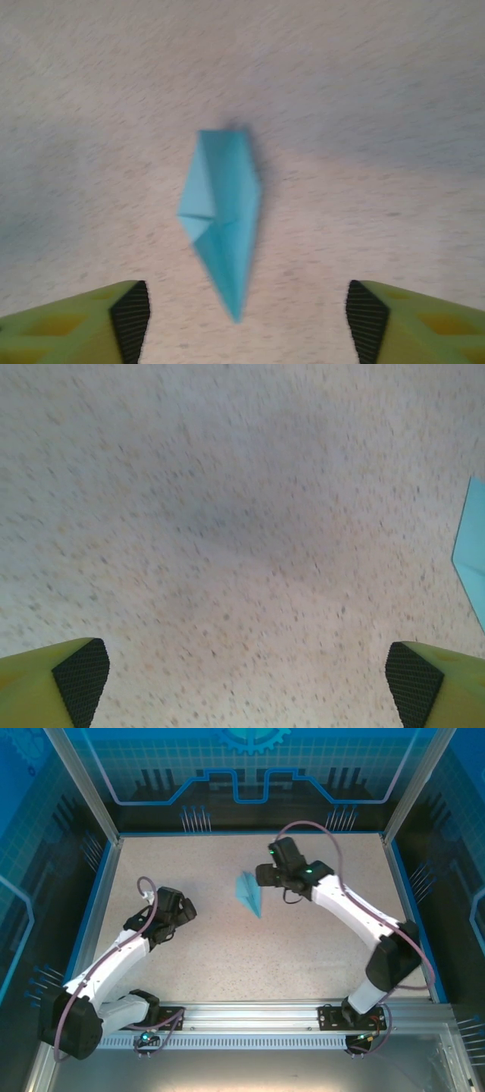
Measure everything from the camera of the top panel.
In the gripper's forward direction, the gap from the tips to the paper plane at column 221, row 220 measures 0.183 metres.
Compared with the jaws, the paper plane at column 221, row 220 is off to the left.
